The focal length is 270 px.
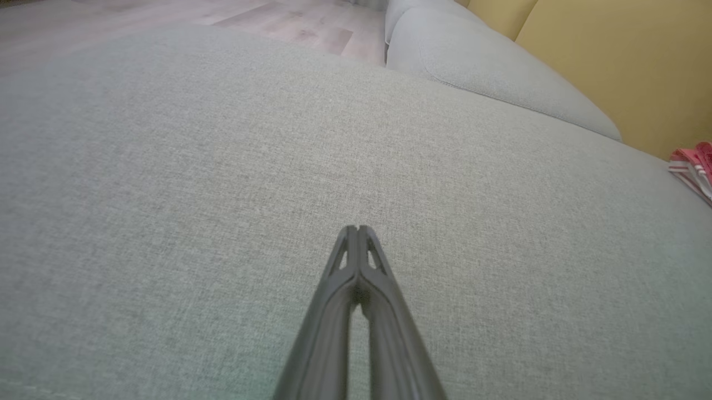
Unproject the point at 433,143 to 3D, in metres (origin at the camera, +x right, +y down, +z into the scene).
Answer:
(0.070, -0.062, 0.246)

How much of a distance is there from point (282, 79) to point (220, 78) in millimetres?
59

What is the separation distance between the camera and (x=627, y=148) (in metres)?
0.398

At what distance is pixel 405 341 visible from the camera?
0.200 feet

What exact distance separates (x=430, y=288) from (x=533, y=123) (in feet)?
1.042

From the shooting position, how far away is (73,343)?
10.5 cm

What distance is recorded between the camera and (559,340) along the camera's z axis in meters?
0.151

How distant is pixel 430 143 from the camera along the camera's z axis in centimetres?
24.5

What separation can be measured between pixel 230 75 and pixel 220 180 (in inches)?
5.93

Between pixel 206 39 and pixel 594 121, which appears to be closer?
pixel 206 39

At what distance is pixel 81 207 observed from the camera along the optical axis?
0.139 metres

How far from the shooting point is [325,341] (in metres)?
0.061

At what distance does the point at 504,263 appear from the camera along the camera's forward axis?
17.5 centimetres

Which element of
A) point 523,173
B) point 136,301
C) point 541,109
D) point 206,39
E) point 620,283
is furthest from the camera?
point 541,109

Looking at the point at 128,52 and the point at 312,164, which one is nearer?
the point at 312,164

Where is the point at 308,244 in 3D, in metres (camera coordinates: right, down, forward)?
(-0.027, 0.019, 0.154)

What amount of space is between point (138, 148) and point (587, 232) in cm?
33.2
